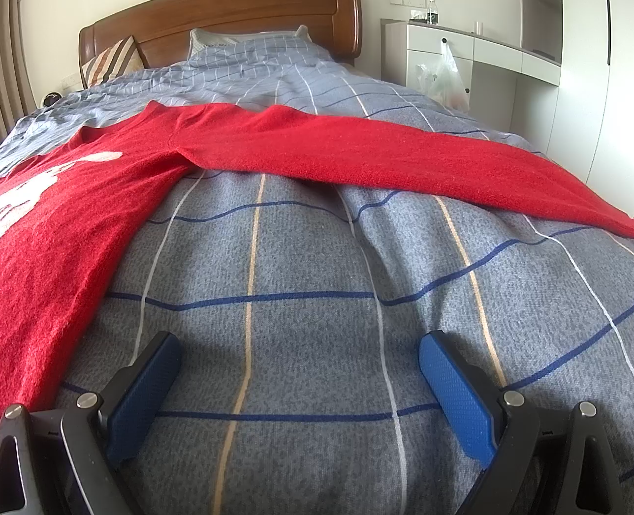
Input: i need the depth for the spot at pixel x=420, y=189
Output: 0.143 m
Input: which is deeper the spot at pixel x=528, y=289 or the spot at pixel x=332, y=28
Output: the spot at pixel x=332, y=28
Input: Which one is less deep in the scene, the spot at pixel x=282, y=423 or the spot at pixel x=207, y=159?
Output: the spot at pixel x=282, y=423
